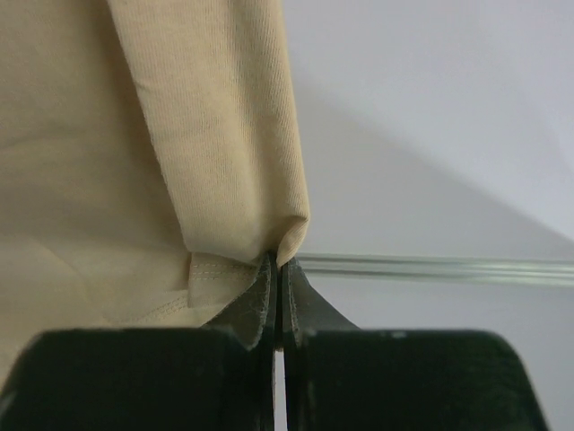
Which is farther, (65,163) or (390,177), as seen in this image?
(390,177)

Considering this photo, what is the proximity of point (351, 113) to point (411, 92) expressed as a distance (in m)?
0.079

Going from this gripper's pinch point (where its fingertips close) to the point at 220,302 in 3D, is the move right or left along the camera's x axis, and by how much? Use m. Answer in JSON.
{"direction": "left", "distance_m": 0.028}

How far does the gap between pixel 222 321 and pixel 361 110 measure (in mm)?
431

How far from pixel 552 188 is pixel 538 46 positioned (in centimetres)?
19.8

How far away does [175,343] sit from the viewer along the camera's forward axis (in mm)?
33

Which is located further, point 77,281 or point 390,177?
point 390,177

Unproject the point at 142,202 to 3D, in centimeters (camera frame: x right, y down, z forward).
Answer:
(-7.0, -0.7, 17.1)

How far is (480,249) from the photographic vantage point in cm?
55.7

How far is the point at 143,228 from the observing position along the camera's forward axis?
0.177 meters

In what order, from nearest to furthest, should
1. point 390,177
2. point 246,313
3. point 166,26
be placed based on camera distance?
point 246,313
point 166,26
point 390,177

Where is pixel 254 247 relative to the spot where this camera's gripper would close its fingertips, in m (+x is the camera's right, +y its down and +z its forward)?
(-0.012, -0.007, 0.003)

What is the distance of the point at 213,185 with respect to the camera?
144mm

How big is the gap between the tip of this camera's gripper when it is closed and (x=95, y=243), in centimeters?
10.4

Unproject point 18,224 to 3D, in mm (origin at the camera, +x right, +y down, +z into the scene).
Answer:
(-138, 4, 179)

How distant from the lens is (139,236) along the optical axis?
18.0cm

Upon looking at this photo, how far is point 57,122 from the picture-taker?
163mm

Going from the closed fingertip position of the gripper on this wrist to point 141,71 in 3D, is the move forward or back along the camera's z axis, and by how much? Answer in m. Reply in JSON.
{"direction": "back", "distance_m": 0.027}

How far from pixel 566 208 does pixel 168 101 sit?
57.1 cm

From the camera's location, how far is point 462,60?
15.77 inches

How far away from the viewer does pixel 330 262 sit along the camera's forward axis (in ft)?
1.986

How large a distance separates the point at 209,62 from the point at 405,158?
41.6 cm

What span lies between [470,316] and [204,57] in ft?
1.740

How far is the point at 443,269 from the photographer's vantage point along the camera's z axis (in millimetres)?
562

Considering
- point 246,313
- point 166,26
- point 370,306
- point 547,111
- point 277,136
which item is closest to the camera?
point 246,313

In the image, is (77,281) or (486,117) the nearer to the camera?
(77,281)

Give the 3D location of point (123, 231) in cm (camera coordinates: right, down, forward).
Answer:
(-8.4, 0.8, 18.0)
